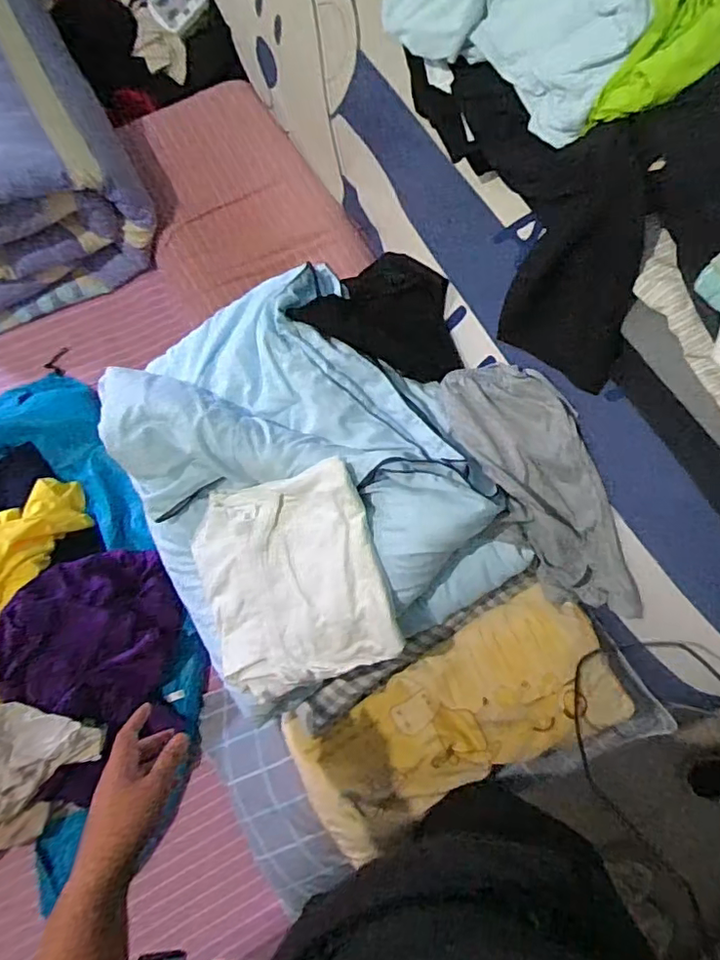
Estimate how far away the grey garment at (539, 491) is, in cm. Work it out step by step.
Endpoints: (471, 369), (640, 618)
True size ≈ 39.0 cm
Size in the image = √((640 − 471)² + (618 − 369)²) = 301 px
Focal length ≈ 570 px
Distance from the camera = focal length × true size ÷ size in the image = 570 × 39.0 ÷ 301 = 73.9 cm
